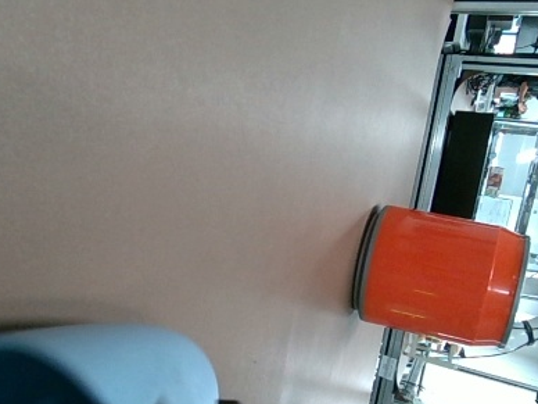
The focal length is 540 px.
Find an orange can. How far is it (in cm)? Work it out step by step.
Pixel: (436, 275)
Edge pixels: (426, 334), (451, 217)
Apparent span = sqrt((451 - 426)**2 + (334 - 217)**2) = 120 px
True span ~ 16.5 cm
Depth = focal length * true span / apparent span = 540 * 16.5 / 120 = 74.2 cm
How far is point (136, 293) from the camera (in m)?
0.26
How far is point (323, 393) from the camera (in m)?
0.73
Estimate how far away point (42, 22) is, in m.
0.17
